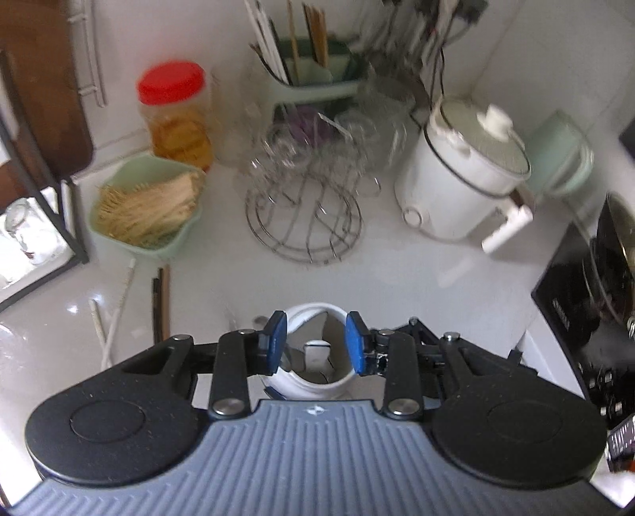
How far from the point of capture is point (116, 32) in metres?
0.235

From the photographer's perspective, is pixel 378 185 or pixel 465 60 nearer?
pixel 378 185

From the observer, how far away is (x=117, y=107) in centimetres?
33.4

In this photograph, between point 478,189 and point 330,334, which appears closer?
point 330,334

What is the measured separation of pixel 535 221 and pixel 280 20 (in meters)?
0.720

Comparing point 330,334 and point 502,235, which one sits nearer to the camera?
point 330,334

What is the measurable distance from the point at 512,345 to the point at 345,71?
54.8cm

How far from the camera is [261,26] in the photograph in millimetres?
280

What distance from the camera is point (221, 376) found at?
0.072 metres

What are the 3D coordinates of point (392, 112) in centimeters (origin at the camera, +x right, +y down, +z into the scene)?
(11.1, -20.5, 40.2)

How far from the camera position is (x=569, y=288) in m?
0.510

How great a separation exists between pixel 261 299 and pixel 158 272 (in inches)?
5.50

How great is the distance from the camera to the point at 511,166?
33.2 centimetres

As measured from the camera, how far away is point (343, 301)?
0.386m

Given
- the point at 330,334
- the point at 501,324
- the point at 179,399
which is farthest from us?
the point at 501,324

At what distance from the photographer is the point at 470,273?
1.516ft

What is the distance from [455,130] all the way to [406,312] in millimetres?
257

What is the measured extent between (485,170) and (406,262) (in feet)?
0.600

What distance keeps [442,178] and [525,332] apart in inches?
12.88

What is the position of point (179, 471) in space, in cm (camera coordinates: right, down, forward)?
(-2.5, 4.0, 3.9)

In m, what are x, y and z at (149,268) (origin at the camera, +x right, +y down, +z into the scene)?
(-0.219, 0.023, 0.344)

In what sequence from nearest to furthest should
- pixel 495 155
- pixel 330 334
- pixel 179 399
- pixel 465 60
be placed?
1. pixel 179 399
2. pixel 330 334
3. pixel 495 155
4. pixel 465 60

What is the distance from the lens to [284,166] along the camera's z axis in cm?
35.1
